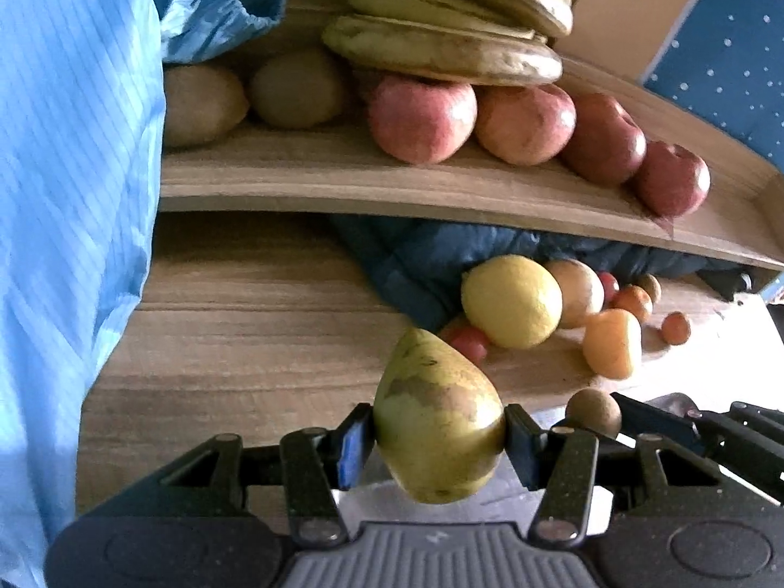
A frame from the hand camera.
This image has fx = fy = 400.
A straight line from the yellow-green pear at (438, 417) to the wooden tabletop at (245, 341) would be 14.0 cm long.
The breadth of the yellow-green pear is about 4.8 cm.
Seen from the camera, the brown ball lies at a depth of 15.9 cm.
